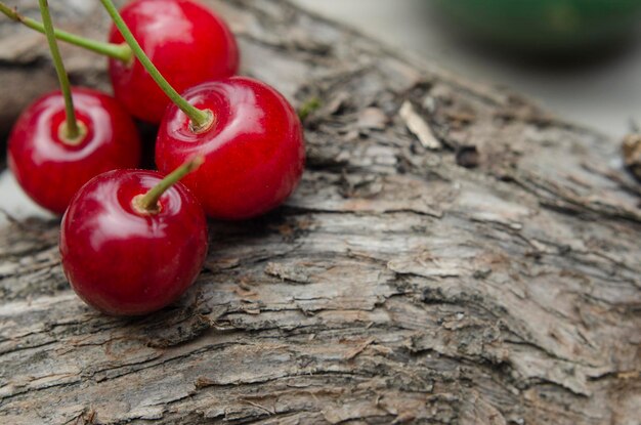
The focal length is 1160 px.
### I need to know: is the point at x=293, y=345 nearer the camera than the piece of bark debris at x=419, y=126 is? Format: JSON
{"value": true}

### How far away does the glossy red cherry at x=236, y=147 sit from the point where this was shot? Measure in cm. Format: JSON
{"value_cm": 16.3}

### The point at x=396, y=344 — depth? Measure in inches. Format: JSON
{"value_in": 6.7}

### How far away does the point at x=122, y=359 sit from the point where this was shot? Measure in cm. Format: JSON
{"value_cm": 16.7}

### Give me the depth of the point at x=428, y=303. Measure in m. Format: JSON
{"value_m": 0.175}

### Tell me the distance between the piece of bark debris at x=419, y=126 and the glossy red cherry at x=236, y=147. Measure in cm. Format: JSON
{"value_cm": 4.8}

